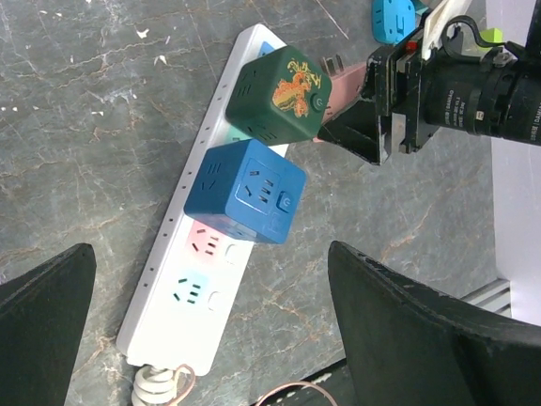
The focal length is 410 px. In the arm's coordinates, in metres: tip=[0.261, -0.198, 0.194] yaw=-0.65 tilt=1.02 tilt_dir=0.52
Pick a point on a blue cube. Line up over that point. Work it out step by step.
Blue cube: at (245, 194)
Spot straight below the gripper: (80, 231)
Gap right in the image ≈ 0.087 m
Gap up in the image ≈ 0.026 m
Image right, in the arm's axes = (cos(yaw), sin(yaw)) = (cos(-0.65), sin(-0.65)) = (0.796, -0.605)
Image up, in the arm's axes = (-sin(yaw), cos(yaw)) = (0.605, 0.796)
Move = gap right * image right + gap up * image up = 0.087 * (0.796, -0.605) + 0.026 * (0.605, 0.796) = (0.085, -0.032) m
Goal = tip + move = (0.261, -0.198) + (0.085, -0.032) = (0.346, -0.230) m
Distance to move = sqrt(0.085^2 + (-0.032)^2) = 0.091 m
Lined up before the move (within 0.02 m)? 0.091 >= 0.02, so no
